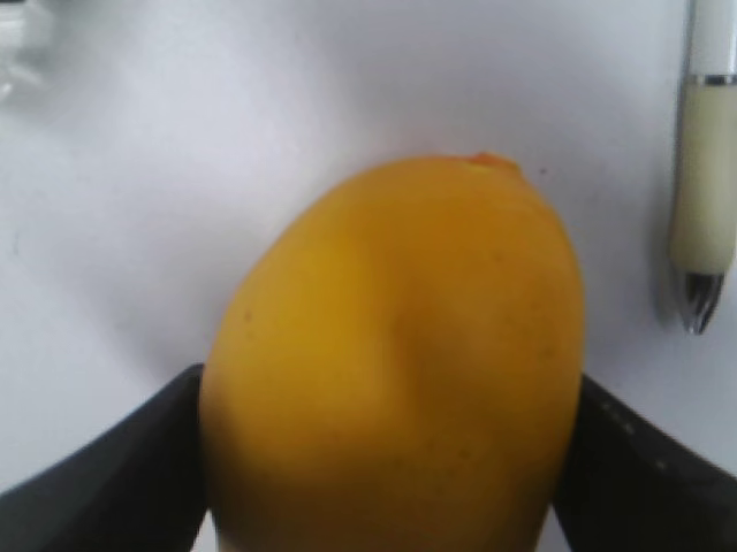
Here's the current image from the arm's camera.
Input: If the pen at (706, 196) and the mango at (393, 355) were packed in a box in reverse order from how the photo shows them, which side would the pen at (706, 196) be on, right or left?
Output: left
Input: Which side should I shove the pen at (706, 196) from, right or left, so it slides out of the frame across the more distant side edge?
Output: right
